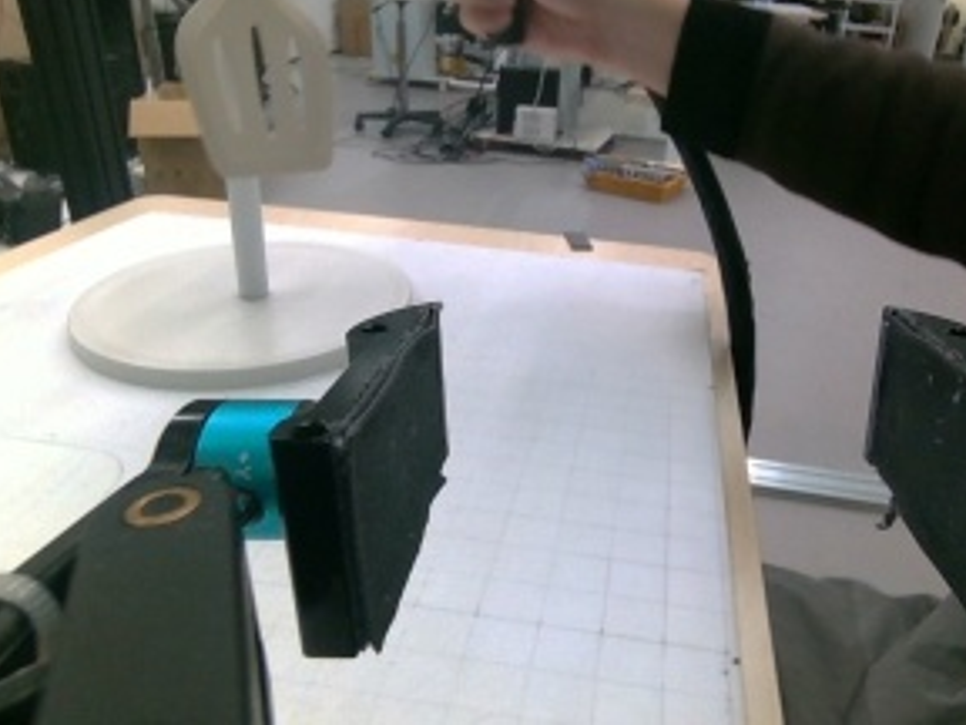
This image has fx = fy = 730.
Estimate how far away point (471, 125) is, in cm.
361.2
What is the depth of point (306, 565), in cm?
7.1
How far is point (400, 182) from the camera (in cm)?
301.2
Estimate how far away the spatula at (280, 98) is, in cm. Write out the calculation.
Actual size ≈ 7.6 cm
Edges: (200, 120), (330, 85)
Size in the image = √((330 - 200)² + (120 - 85)²) = 135 px
Depth = focal length · actual size / size in the image = 730 · 7.6 / 135 = 41.1 cm
